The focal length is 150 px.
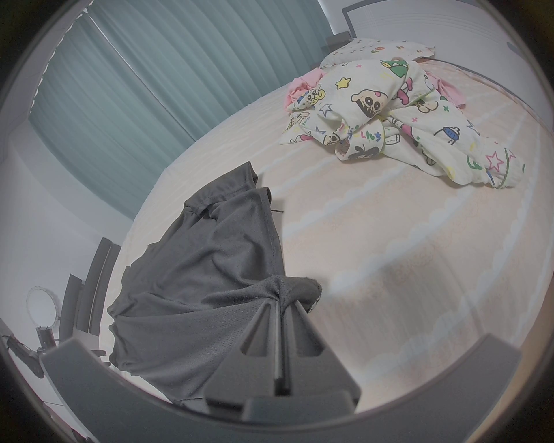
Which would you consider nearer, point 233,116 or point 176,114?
point 233,116

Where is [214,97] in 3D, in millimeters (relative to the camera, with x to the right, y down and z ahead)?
(-560, -1121, 1047)

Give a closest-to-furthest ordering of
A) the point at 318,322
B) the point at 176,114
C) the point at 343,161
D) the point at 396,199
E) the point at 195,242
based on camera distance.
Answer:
1. the point at 318,322
2. the point at 396,199
3. the point at 343,161
4. the point at 195,242
5. the point at 176,114

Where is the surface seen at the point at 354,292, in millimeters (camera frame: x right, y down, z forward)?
(65, 59, 109)

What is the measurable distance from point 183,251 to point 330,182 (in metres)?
0.249

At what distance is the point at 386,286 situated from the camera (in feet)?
0.324

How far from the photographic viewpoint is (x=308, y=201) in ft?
0.601

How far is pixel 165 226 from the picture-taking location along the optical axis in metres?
0.364

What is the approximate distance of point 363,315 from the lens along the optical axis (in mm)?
96

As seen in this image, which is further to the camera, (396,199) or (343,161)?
(343,161)

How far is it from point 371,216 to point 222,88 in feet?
5.162

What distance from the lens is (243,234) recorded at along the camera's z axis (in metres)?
0.171

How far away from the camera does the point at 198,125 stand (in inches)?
47.15

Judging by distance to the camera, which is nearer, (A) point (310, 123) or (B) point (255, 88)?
(A) point (310, 123)

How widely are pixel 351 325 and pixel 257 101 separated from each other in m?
1.161

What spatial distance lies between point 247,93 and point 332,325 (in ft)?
5.336

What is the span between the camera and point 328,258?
0.445 ft

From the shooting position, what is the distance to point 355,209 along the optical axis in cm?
14.8

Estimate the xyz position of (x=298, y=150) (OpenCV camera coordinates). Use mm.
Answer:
(40, -130, 257)

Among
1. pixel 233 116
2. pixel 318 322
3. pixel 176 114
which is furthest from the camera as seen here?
pixel 176 114

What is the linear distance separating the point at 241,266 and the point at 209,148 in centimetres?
64.4

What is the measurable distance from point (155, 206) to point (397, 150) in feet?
2.610

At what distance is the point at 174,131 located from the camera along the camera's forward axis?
1.164 meters
